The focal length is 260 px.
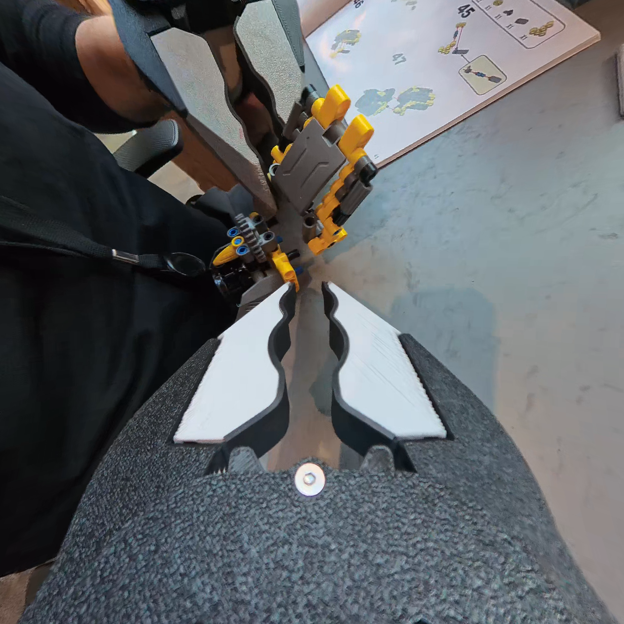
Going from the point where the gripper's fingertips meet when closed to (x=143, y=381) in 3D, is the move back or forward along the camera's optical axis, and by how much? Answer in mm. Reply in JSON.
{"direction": "forward", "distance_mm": 54}

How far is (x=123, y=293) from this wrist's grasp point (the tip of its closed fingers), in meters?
0.15

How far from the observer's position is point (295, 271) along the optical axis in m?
0.17

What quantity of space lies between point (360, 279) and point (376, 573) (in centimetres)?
13.6

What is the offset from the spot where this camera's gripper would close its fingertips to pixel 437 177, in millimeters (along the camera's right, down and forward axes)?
(75, -66, 3)

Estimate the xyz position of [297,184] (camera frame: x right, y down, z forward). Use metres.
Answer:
(-0.007, -0.062, 0.126)

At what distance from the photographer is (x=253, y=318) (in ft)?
0.35

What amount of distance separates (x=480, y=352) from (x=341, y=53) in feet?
0.86

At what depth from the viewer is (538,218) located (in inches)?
5.01

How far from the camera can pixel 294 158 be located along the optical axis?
0.402ft

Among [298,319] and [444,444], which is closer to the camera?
[444,444]

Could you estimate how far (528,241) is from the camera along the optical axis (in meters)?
0.13

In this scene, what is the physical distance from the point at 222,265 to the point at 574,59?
8.84 inches

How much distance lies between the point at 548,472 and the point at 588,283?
0.08 meters

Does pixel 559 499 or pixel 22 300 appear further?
pixel 22 300

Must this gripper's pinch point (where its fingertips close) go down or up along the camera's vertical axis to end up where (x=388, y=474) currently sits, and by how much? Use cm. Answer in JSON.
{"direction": "down", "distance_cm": 4.7}

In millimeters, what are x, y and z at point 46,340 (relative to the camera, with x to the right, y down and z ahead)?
(-171, 19, 169)

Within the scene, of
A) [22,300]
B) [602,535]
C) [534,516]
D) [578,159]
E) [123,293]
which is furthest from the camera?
[123,293]

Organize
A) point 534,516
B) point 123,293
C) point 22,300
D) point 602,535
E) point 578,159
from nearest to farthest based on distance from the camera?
point 534,516
point 602,535
point 578,159
point 22,300
point 123,293

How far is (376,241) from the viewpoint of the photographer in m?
0.16

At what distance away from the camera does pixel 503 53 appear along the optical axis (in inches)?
6.13

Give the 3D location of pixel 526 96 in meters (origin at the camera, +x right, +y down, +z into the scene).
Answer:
(0.120, -0.120, 0.146)

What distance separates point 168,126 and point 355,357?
0.47 metres

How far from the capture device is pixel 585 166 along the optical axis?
124mm

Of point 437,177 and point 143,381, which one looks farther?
point 143,381

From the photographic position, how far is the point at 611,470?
96 mm

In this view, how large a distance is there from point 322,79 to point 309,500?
29.2 centimetres
